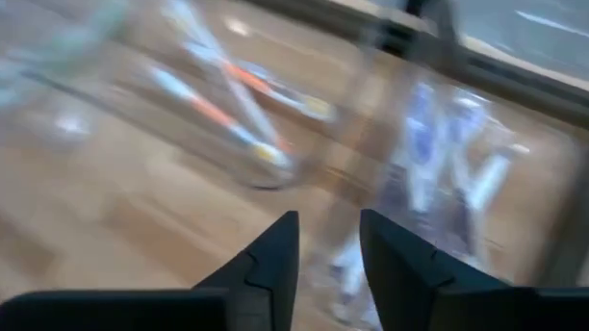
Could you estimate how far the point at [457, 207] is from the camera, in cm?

22.1

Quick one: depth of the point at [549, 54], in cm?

23.8

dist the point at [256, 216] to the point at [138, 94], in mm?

183

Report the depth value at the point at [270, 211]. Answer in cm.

28.4

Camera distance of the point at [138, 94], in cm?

33.1

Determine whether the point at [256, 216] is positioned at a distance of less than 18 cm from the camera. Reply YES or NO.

NO

